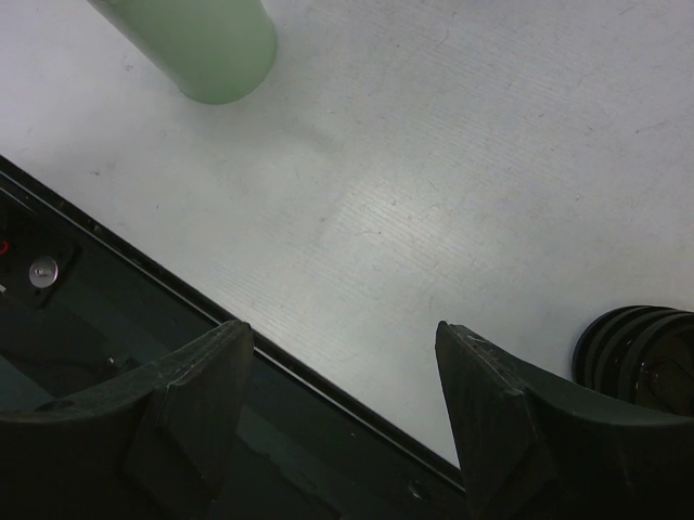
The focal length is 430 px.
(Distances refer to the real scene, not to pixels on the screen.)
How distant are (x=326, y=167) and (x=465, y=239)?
0.129 metres

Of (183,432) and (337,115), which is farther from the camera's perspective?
(337,115)

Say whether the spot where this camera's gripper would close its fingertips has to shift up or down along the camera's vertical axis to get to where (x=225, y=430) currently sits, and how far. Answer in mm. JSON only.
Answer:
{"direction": "down", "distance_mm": 32}

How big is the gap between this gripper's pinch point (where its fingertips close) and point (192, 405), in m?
0.062

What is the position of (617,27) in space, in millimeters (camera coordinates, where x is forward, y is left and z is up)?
(334, -216, 183)

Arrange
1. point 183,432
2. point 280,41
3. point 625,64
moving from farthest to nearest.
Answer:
point 280,41 → point 625,64 → point 183,432

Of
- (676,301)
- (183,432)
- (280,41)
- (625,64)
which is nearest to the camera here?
(183,432)

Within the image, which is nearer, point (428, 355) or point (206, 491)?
point (206, 491)

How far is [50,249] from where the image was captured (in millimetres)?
389

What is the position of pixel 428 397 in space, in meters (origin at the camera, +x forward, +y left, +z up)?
(0.323, -0.064, -0.105)

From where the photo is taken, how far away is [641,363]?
0.770ft

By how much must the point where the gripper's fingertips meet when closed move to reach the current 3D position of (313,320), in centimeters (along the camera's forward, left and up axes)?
(19.6, 2.2, -3.1)

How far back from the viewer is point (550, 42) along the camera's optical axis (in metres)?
0.342

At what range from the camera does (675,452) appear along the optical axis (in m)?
0.045

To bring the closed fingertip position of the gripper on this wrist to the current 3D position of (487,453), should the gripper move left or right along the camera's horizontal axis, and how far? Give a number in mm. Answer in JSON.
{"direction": "right", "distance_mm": 37}

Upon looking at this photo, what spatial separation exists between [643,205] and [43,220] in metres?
0.512

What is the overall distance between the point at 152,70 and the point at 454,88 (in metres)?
0.281

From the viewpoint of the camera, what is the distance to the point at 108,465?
65 millimetres

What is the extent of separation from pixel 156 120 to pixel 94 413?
0.387 m

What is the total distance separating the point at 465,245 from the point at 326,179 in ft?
0.412

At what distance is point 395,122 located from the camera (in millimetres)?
355

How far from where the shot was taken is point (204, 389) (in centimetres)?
10.7

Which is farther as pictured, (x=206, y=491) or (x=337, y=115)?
(x=337, y=115)

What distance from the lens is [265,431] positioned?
1.117ft

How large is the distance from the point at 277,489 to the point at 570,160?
0.343 metres

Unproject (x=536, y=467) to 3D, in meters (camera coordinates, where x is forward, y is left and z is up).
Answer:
(0.076, -0.034, -0.038)

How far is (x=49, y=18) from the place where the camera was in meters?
0.431
